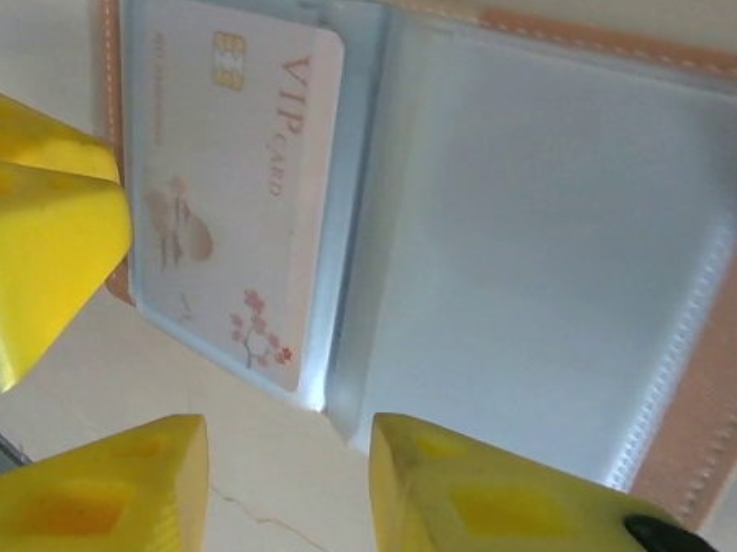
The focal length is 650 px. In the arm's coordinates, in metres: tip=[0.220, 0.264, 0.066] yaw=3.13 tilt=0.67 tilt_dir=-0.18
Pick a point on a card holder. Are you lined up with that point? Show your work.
Card holder: pixel (558, 273)
Going straight down, the gripper lands at: (448, 305)
Error right in the picture: about 0.021 m
Error up in the picture: about 0.014 m
Picture right, in the arm's axes = (cos(yaw), sin(yaw)) = (cos(3.13), sin(3.13)) = (-1.000, 0.012)
Picture up, in the arm's axes = (-sin(yaw), cos(yaw)) = (-0.012, -1.000)
Move = error right * picture right + error up * picture up = 0.021 * (-1.000, 0.012) + 0.014 * (-0.012, -1.000) = (-0.021, -0.014) m
Goal = tip + move = (0.220, 0.264) + (-0.021, -0.014) = (0.199, 0.250) m
Distance to move = sqrt((-0.021)^2 + (-0.014)^2) = 0.025 m
Lined up (within 0.02 m)? 0.025 >= 0.02, so no
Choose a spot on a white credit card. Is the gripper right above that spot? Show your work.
White credit card: pixel (235, 120)
Going straight down, the gripper lands at: (448, 305)
Error right in the picture: about -0.045 m
Error up in the picture: about 0.035 m
Picture right, in the arm's axes = (cos(yaw), sin(yaw)) = (cos(3.13), sin(3.13)) = (-1.000, 0.012)
Picture up, in the arm's axes = (-sin(yaw), cos(yaw)) = (-0.012, -1.000)
Move = error right * picture right + error up * picture up = -0.045 * (-1.000, 0.012) + 0.035 * (-0.012, -1.000) = (0.045, -0.036) m
Goal = tip + move = (0.220, 0.264) + (0.045, -0.036) = (0.265, 0.228) m
Distance to move = sqrt(0.045^2 + (-0.036)^2) = 0.058 m
Lined up (within 0.02 m)? 0.058 >= 0.02, so no
